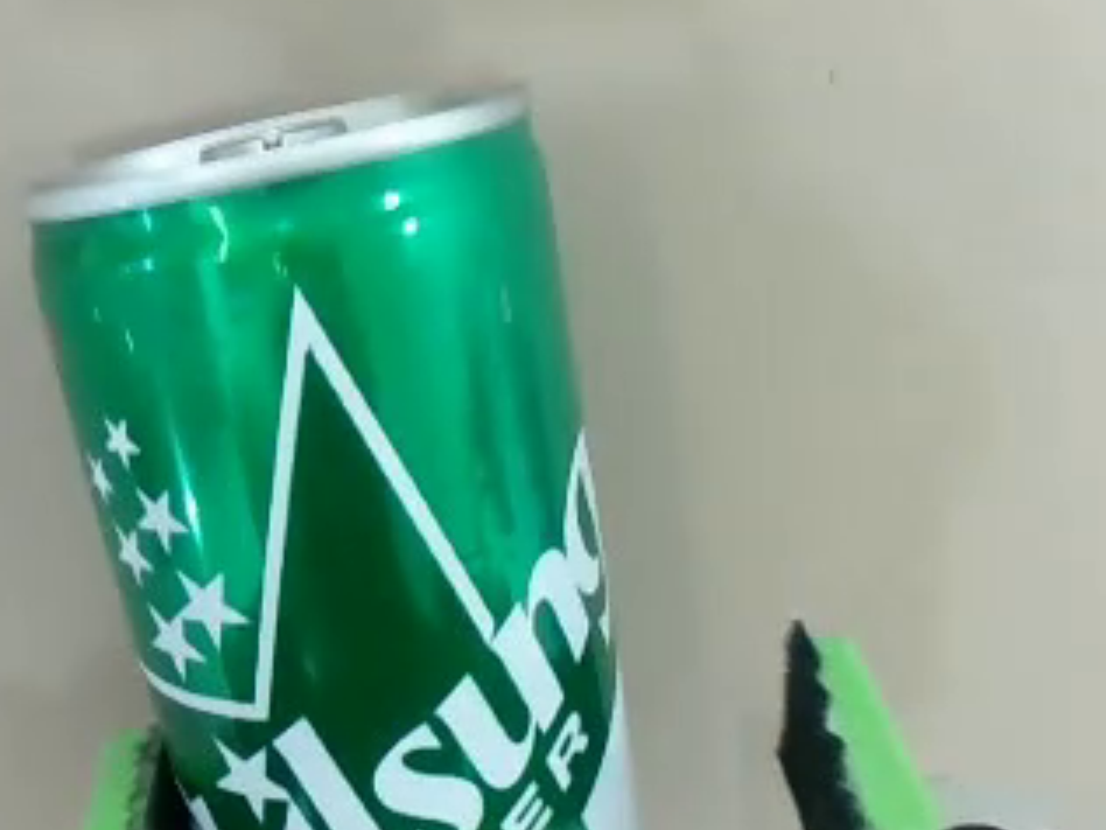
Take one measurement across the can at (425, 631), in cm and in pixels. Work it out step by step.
Actual span ~ 4.6 cm
Edge pixels: (150, 687), (606, 596)
Span in the image = sqrt((606 - 150)**2 + (687 - 596)**2) = 465 px
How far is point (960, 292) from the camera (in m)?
0.16
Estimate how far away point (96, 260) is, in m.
0.11
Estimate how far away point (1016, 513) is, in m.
0.17
